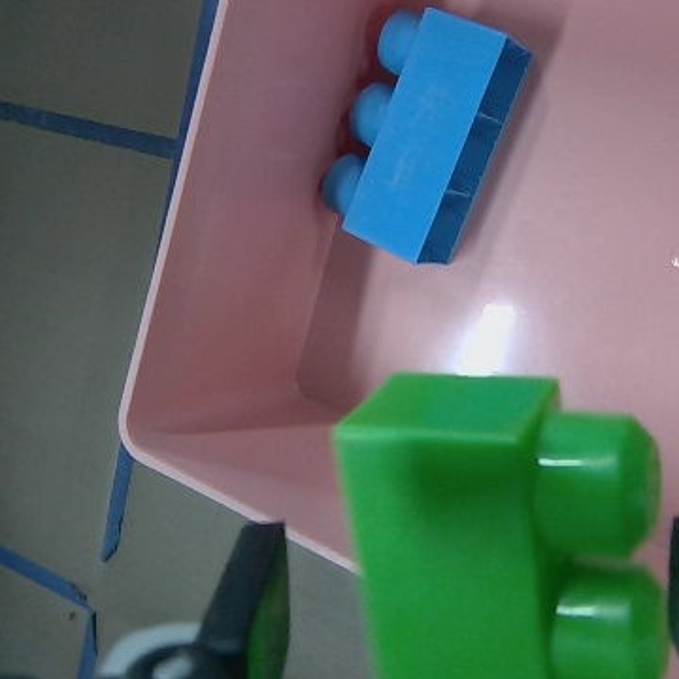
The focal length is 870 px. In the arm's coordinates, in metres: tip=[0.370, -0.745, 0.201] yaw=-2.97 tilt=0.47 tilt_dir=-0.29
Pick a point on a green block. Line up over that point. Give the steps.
Green block: pixel (502, 506)
Where the gripper would land: (477, 565)
Gap right in the picture ~ 0.008 m
Gap up in the picture ~ 0.012 m
Picture right, in the arm's axes = (cos(yaw), sin(yaw)) = (cos(-2.97), sin(-2.97)) = (-0.985, -0.171)
Picture up, in the arm's axes = (-sin(yaw), cos(yaw)) = (0.171, -0.985)
Move = gap right * picture right + gap up * picture up = 0.008 * (-0.985, -0.171) + 0.012 * (0.171, -0.985) = (-0.006, -0.013) m
New position = tip + move = (0.370, -0.745) + (-0.006, -0.013) = (0.364, -0.758) m
Length of the move = sqrt((-0.006)**2 + (-0.013)**2) = 0.014 m
Already lined up (within 0.02 m)? 0.014 < 0.02, so yes
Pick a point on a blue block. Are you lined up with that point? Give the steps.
Blue block: pixel (430, 131)
Where the gripper would land: (477, 565)
Gap right in the picture ~ -0.074 m
Gap up in the picture ~ 0.121 m
Picture right, in the arm's axes = (cos(yaw), sin(yaw)) = (cos(-2.97), sin(-2.97)) = (-0.985, -0.171)
Picture up, in the arm's axes = (-sin(yaw), cos(yaw)) = (0.171, -0.985)
Move = gap right * picture right + gap up * picture up = -0.074 * (-0.985, -0.171) + 0.121 * (0.171, -0.985) = (0.094, -0.107) m
New position = tip + move = (0.370, -0.745) + (0.094, -0.107) = (0.464, -0.852) m
Length of the move = sqrt(0.094**2 + (-0.107)**2) = 0.142 m
Lined up (within 0.02 m)? 0.142 >= 0.02, so no
